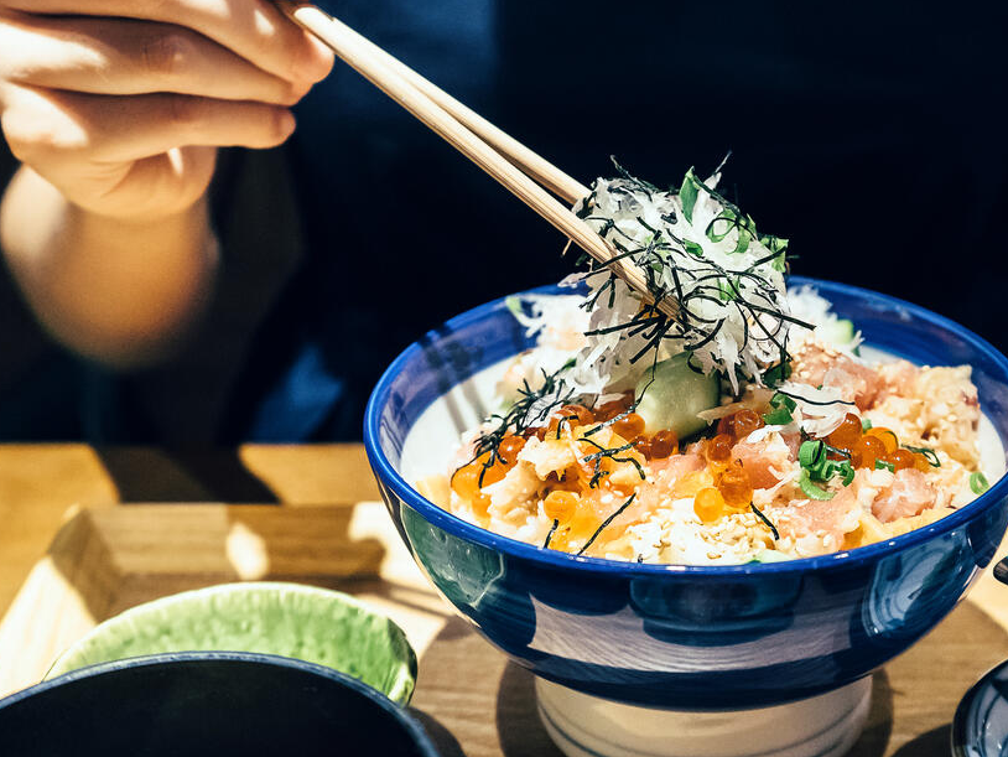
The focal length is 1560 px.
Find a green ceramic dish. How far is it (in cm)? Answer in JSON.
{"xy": [258, 632], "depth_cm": 38.9}
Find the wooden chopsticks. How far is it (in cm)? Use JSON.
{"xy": [320, 24], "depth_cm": 38.4}
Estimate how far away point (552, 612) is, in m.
0.32
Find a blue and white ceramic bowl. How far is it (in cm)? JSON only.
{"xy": [690, 611], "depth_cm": 31.2}
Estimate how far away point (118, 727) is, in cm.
30.5
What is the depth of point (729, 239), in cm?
39.8
